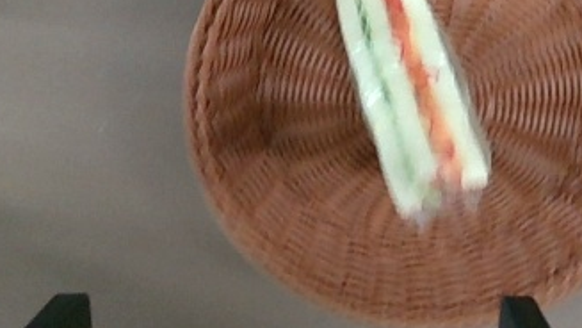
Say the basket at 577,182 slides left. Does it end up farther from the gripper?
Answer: Nope
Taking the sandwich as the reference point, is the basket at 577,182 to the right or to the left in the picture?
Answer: Right
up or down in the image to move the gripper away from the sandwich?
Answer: Down
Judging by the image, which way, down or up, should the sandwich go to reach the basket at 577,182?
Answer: Down
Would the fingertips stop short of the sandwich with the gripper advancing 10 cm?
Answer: Yep
